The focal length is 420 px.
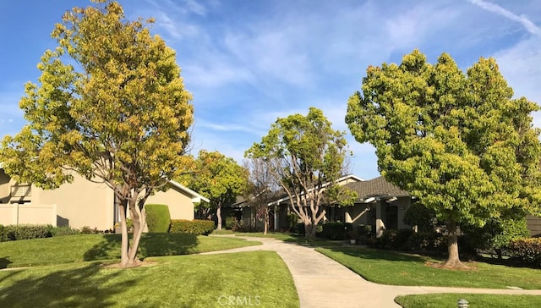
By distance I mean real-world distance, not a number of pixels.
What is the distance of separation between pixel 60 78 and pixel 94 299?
6.42 metres

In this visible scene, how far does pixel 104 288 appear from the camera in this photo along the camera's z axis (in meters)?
8.60

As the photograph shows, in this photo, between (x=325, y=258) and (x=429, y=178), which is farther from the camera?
(x=325, y=258)

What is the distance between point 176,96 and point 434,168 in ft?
25.8

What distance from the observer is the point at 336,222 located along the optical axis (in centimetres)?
2977

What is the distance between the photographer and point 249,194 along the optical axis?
119ft

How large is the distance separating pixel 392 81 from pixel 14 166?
460 inches

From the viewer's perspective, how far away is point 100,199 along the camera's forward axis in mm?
24812

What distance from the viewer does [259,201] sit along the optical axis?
35.2 metres

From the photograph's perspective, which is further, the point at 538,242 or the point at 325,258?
the point at 325,258

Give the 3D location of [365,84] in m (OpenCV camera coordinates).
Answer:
(3.53, -2.59, 15.64)

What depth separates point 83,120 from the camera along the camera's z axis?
11.3 metres

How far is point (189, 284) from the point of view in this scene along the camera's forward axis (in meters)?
8.95

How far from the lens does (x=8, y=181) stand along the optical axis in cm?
2433

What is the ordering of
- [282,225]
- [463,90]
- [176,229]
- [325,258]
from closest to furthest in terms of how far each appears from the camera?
1. [463,90]
2. [325,258]
3. [176,229]
4. [282,225]

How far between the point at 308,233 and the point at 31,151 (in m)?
21.5

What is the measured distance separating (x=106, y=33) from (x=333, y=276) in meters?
9.34

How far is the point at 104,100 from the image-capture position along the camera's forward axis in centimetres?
1083

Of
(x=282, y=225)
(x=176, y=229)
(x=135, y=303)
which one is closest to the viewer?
(x=135, y=303)

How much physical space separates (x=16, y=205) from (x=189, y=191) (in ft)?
36.4

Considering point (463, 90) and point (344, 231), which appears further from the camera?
point (344, 231)

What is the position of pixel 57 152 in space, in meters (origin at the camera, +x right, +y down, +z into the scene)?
(-5.65, -0.03, 11.16)

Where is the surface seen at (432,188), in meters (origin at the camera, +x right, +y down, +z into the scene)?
(4.75, 1.01, 12.38)
